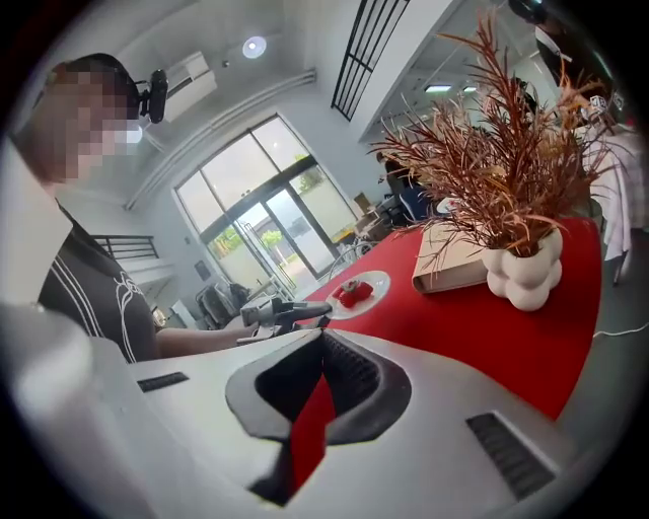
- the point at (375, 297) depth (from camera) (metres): 0.26
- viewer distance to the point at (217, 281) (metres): 2.99
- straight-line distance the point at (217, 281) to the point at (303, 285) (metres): 2.02
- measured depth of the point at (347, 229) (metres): 3.63
